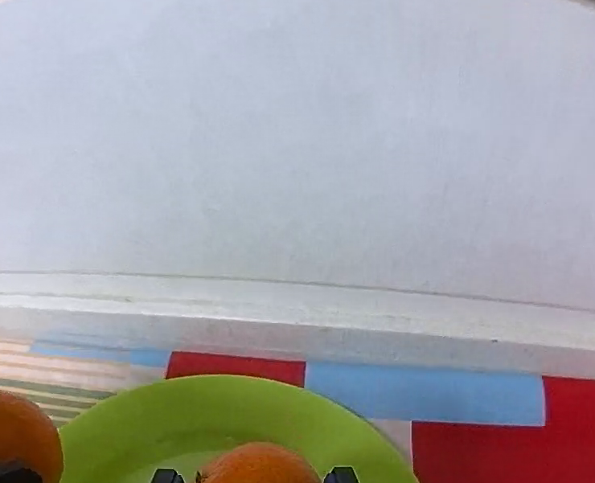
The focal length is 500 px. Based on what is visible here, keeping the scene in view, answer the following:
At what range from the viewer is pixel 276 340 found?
0.298 meters

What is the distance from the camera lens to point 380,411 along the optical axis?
0.276 m

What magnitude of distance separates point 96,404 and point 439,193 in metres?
0.224

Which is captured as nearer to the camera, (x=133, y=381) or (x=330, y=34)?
(x=330, y=34)

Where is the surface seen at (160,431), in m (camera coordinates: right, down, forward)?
(-0.075, 0.103, 0.249)

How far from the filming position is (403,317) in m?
0.293

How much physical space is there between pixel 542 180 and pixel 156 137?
0.208 m

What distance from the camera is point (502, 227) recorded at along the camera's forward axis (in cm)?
26.5

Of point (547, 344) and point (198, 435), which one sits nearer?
point (198, 435)

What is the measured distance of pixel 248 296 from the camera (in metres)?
0.300

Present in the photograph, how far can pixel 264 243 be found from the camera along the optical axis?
284 mm

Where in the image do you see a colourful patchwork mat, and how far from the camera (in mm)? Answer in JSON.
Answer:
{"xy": [568, 464], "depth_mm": 243}

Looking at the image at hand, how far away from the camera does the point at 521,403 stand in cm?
27.7

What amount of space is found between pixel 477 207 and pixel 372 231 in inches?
2.37

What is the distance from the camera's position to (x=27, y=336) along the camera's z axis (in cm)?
31.0

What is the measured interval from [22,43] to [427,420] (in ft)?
1.035

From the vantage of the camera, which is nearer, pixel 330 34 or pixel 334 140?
pixel 330 34

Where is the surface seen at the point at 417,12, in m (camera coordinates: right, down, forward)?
(0.057, -0.111, 0.213)
